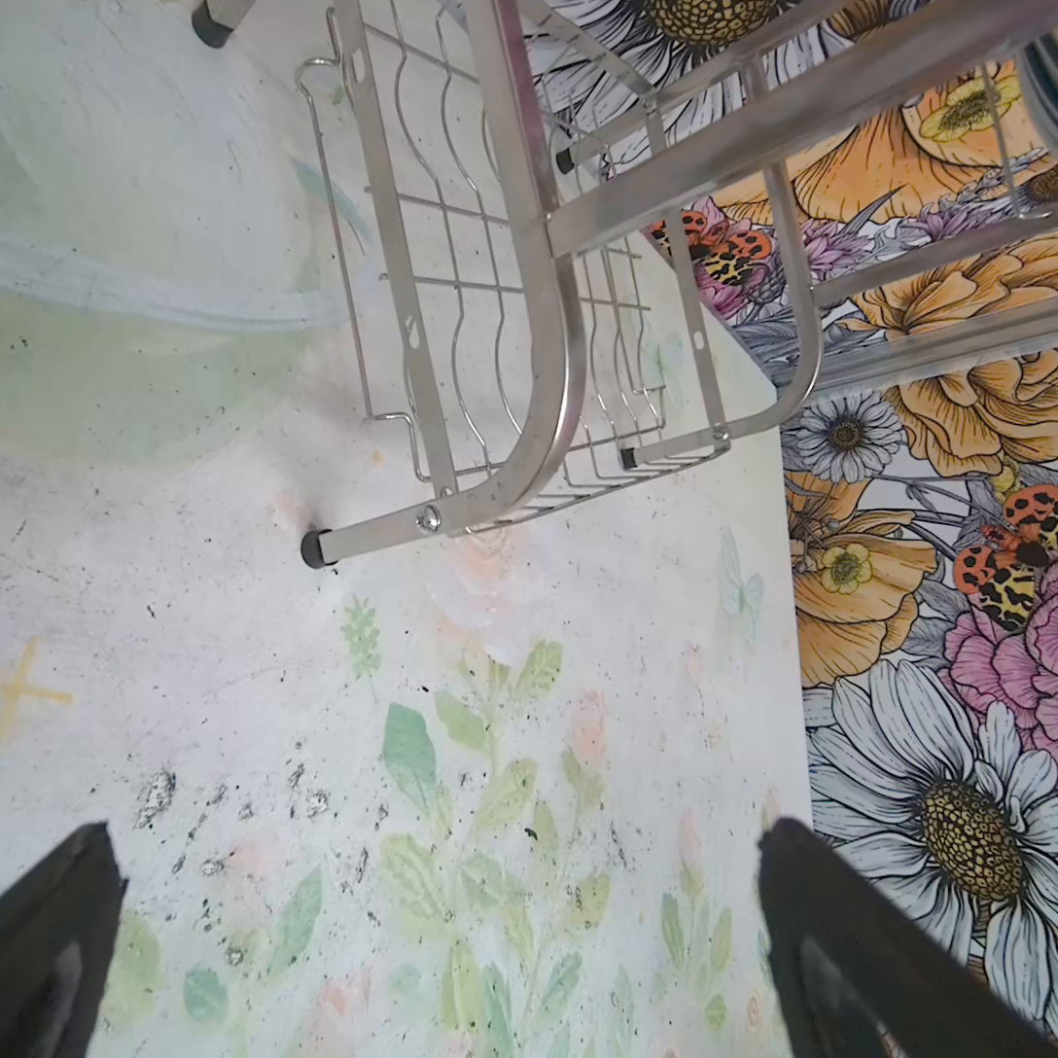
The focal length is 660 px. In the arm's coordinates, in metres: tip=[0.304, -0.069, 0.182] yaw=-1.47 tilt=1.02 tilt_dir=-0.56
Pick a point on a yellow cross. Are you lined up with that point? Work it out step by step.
Yellow cross: pixel (16, 687)
Spot straight below the gripper: (57, 773)
Offset right in the image ≈ -0.016 m
Offset up in the image ≈ 0.025 m
Image right, in the arm's axes = (cos(yaw), sin(yaw)) = (cos(-1.47), sin(-1.47)) = (0.101, -0.995)
Image up, in the arm's axes = (-sin(yaw), cos(yaw)) = (0.995, 0.101)
Move = offset right × image right + offset up × image up = -0.016 × (0.101, -0.995) + 0.025 × (0.995, 0.101) = (0.023, 0.018) m
New position = tip + move = (0.304, -0.069) + (0.023, 0.018) = (0.327, -0.051) m
Distance to move = √(0.023² + 0.018²) = 0.029 m
Lined up (within 0.02 m)? 0.029 ≥ 0.02, so no
